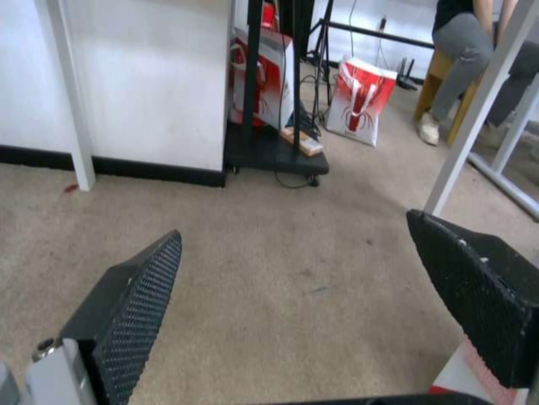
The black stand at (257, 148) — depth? approximately 1.08 m
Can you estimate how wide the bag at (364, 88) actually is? approximately 0.26 m
